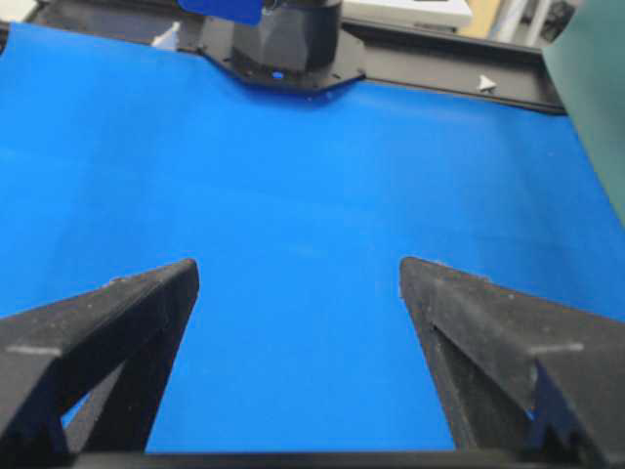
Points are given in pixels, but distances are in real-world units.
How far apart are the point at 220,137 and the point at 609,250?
387 millimetres

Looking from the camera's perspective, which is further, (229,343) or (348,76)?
(348,76)

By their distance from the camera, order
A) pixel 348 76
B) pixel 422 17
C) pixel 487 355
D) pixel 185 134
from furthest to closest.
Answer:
1. pixel 422 17
2. pixel 348 76
3. pixel 185 134
4. pixel 487 355

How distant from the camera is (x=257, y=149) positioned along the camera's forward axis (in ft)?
2.04

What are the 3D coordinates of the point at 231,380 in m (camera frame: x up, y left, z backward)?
(-0.093, 0.051, -0.425)

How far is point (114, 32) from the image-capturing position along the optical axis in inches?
29.24

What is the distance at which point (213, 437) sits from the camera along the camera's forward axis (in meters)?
0.39

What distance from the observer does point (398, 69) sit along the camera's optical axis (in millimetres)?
759

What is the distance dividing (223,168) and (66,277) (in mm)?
188

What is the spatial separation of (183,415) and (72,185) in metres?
0.24

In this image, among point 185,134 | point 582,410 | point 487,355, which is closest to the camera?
point 582,410

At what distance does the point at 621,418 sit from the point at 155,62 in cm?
69.6

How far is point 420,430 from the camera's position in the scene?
16.79 inches

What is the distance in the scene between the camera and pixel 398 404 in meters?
0.44

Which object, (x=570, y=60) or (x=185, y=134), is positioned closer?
(x=185, y=134)

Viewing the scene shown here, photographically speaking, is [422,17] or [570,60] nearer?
[570,60]

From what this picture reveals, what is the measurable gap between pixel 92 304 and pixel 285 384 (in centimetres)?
33.3

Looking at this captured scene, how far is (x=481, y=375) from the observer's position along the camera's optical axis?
12.4 centimetres

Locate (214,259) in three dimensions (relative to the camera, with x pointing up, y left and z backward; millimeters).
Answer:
(-14, 74, -504)

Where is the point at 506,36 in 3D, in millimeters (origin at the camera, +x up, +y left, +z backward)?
(734, -709, -2265)

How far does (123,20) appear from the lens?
76.9 centimetres

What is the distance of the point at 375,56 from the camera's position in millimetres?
773

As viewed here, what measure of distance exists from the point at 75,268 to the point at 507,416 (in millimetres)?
407
